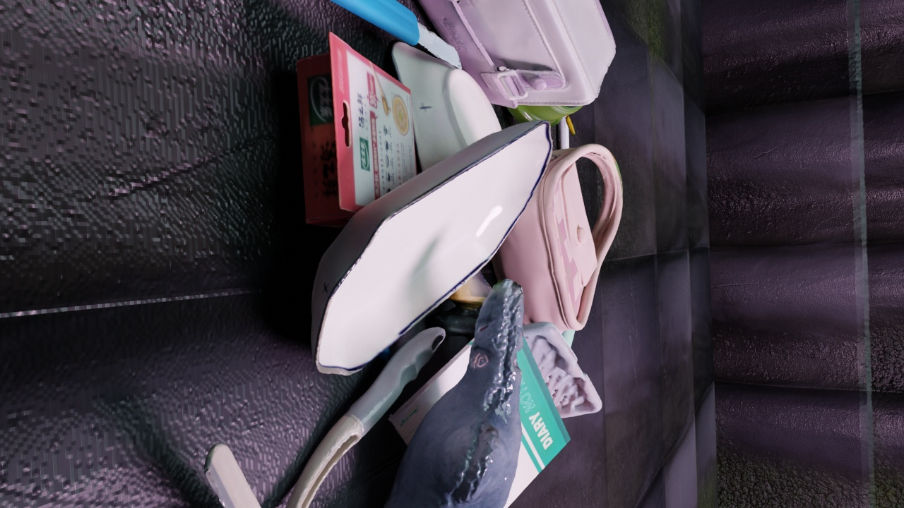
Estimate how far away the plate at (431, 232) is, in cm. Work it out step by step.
Edges: (312, 330), (549, 132)
Physical size across the line of sight ≈ 23.0 cm
Size in the image = sqrt((549 - 312)^2 + (330 - 132)^2) = 309 px
Focal length ≈ 650 px
Depth = focal length * physical size / size in the image = 650 * 23.0 / 309 = 48.4 cm
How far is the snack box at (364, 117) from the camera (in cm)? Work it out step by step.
Edges: (329, 32), (340, 225)
Physical size across the line of sight ≈ 13.7 cm
Size in the image = sqrt((340 - 329)^2 + (225 - 32)^2) = 193 px
Depth = focal length * physical size / size in the image = 650 * 13.7 / 193 = 46.1 cm
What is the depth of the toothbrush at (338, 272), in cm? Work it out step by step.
Edges: (361, 208), (350, 374)
Physical size across the line of sight ≈ 12.7 cm
Size in the image = sqrt((361 - 350)^2 + (374 - 208)^2) = 166 px
Depth = focal length * physical size / size in the image = 650 * 12.7 / 166 = 49.7 cm
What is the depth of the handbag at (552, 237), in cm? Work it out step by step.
Edges: (588, 144), (528, 323)
Physical size across the line of sight ≈ 22.5 cm
Size in the image = sqrt((588 - 528)^2 + (323 - 144)^2) = 189 px
Depth = focal length * physical size / size in the image = 650 * 22.5 / 189 = 77.4 cm
